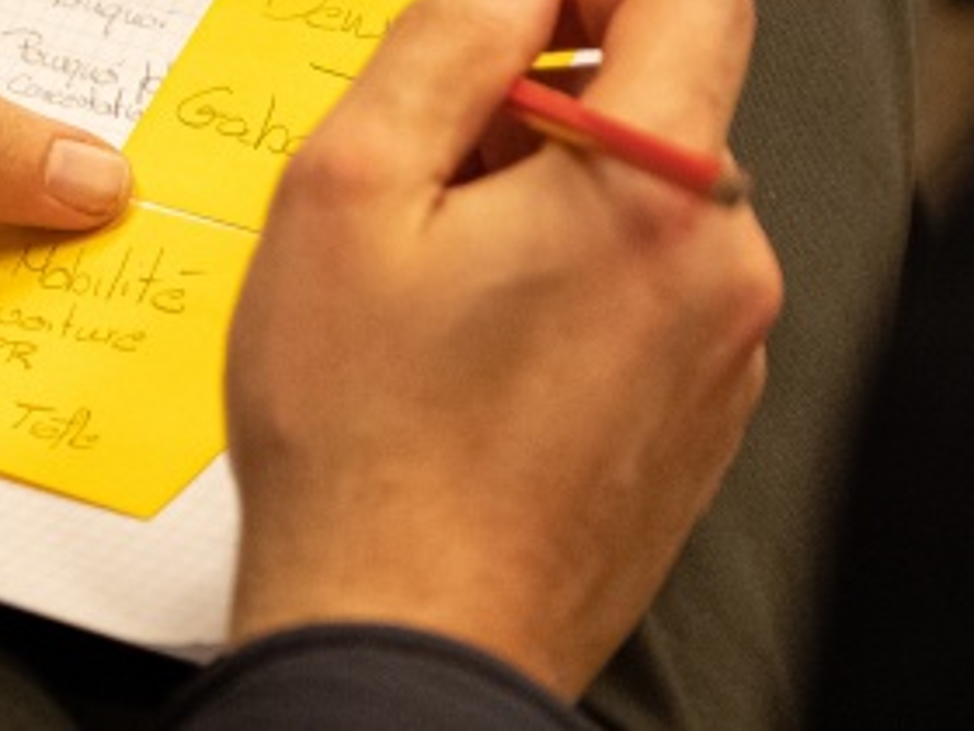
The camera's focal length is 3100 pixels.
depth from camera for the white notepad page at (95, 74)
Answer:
roughly 69.6 centimeters
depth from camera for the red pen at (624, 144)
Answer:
roughly 56.2 centimeters
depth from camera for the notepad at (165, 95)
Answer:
roughly 69.2 centimeters
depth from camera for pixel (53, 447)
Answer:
roughly 63.3 centimeters
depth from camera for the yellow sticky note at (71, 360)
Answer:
roughly 64.7 centimeters
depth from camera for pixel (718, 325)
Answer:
roughly 56.9 centimeters
